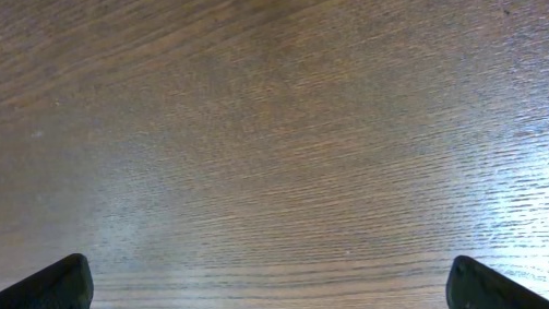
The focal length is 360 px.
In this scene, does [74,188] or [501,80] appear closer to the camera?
[501,80]

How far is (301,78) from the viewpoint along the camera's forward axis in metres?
0.18

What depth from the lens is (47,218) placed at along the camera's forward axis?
0.874 feet

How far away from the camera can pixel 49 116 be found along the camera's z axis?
22.4 centimetres

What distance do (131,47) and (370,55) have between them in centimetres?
12.6

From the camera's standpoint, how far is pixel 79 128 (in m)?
0.22

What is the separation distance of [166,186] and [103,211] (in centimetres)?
6.1

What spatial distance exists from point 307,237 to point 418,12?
13.5 centimetres

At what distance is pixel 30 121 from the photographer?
0.756ft

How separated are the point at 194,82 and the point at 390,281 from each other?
0.16 meters

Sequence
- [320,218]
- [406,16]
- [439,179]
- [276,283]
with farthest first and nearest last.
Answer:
[276,283]
[320,218]
[439,179]
[406,16]

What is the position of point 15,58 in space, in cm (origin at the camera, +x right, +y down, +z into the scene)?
(-16.0, -5.9, 21.2)

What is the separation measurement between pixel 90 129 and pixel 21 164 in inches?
2.96

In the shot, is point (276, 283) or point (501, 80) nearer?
point (501, 80)

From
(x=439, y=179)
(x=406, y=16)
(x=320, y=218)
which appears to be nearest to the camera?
(x=406, y=16)

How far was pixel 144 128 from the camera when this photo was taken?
0.21 m

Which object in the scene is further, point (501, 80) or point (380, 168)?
point (380, 168)

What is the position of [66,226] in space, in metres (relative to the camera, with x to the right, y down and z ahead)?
(-0.158, 0.055, 0.265)

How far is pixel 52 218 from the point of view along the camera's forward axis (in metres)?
0.27

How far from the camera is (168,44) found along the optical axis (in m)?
0.18

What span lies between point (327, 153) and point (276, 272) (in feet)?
0.30

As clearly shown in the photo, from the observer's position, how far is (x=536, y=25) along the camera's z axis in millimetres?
144

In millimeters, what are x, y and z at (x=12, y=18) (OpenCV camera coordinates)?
(-154, -80, 201)
